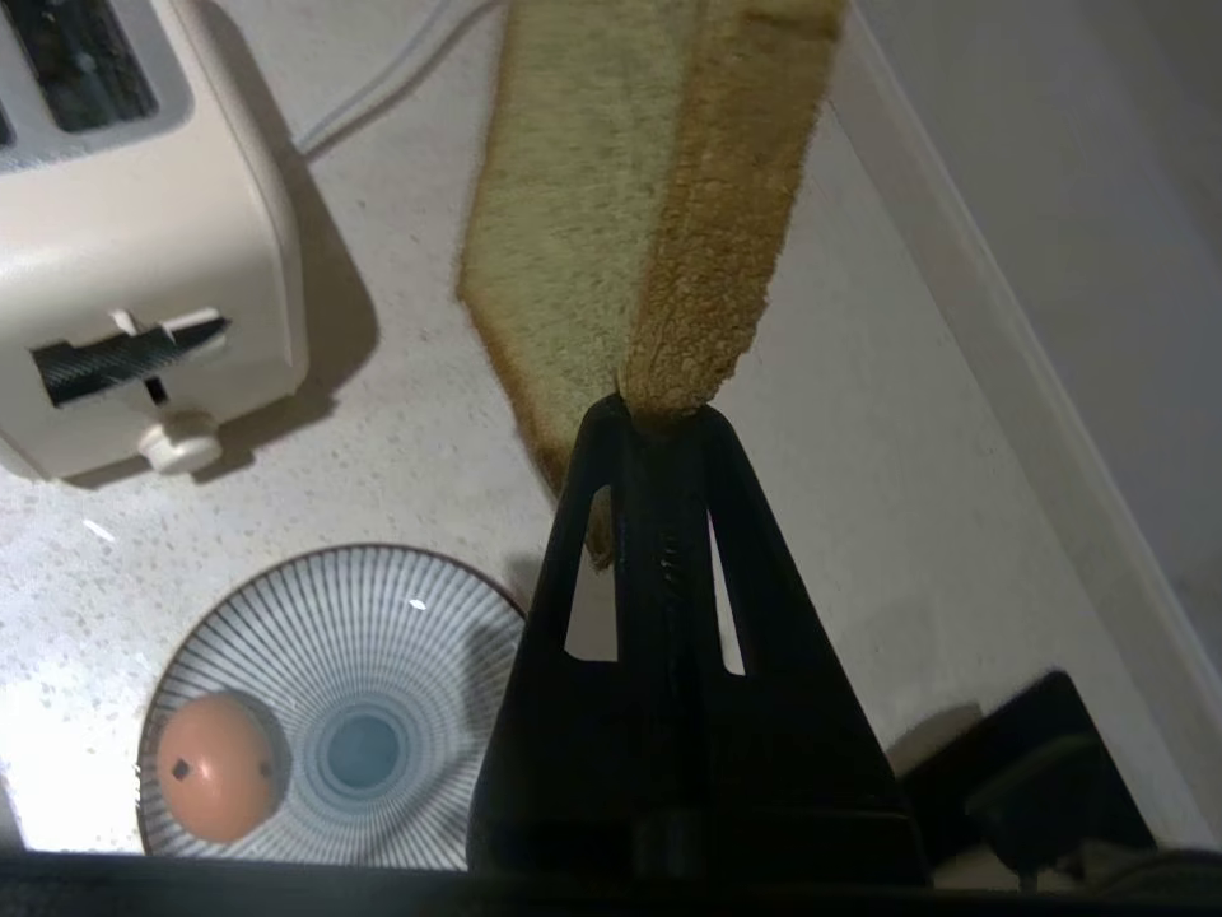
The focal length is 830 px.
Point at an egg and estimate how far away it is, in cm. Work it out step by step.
Position in the image: (215, 759)
Endpoints: (196, 699), (236, 839)
Size in the image = √((236 - 196)² + (839 - 699)²) = 146 px
Actual size ≈ 5.8 cm
Distance from the camera = focal length × actual size / size in the image = 830 × 5.8 / 146 = 33.0 cm
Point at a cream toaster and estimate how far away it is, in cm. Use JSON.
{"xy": [28, 157], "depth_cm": 25.5}
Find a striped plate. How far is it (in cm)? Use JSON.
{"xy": [357, 645], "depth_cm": 38.7}
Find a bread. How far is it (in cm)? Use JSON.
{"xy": [583, 275], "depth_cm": 15.1}
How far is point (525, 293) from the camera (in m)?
0.167
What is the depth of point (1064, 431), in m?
0.571
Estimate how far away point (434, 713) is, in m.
0.391
